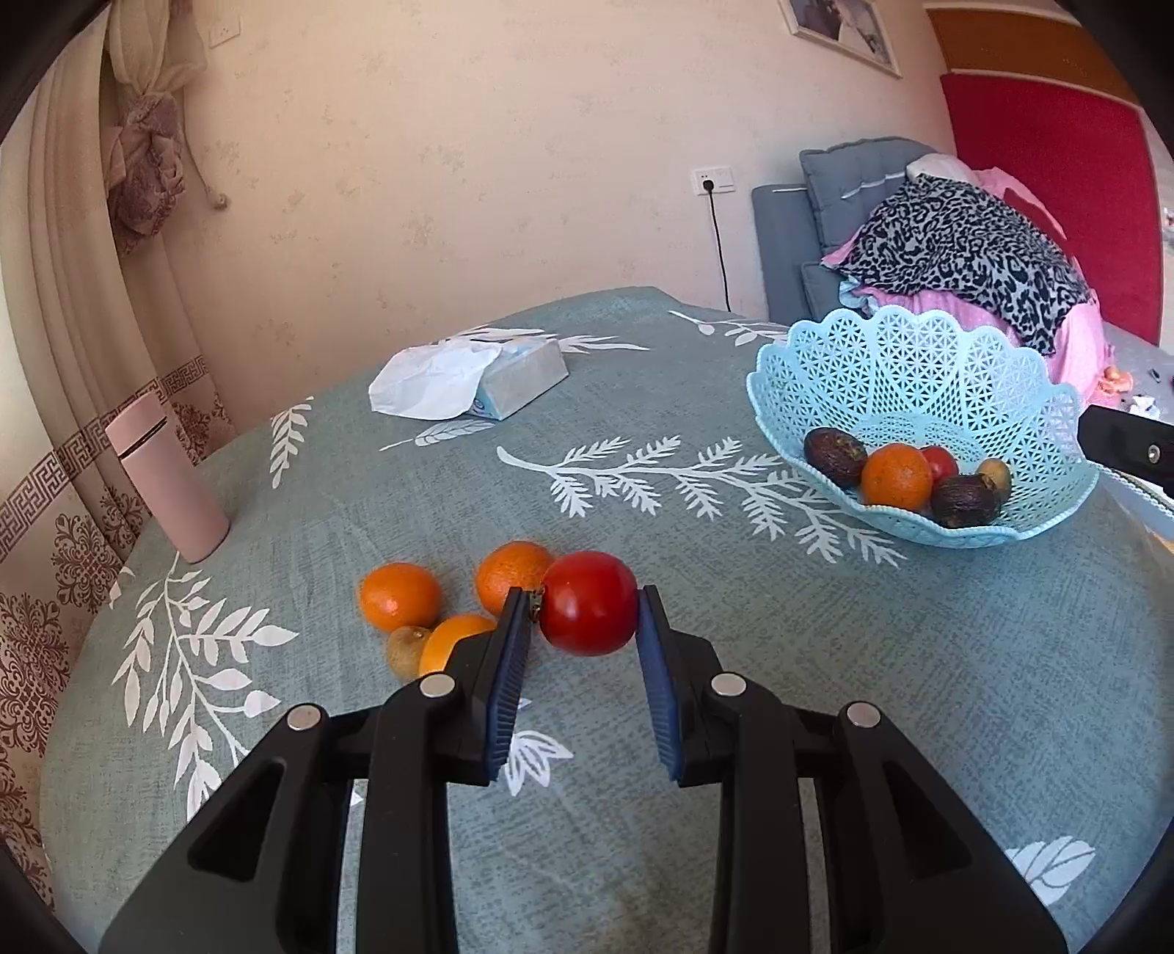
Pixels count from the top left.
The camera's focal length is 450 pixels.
1. What's the grasp width for the red tomato near (588, 610)? (in cm)
2.4 cm.
2. please estimate depth for the red tomato near (588, 610)
(in cm)
10.8 cm.
3. What depth does the camera see the pink bottle near (193, 508) at? (in cm)
30.3 cm.
4. Could you check which is nearer to the camera, the tissue box near (527, 369) or the orange near (515, 564)?
The orange.
5. What distance is the pale blue lattice basket near (890, 376) from the camera at? (in cm)
25.9 cm.
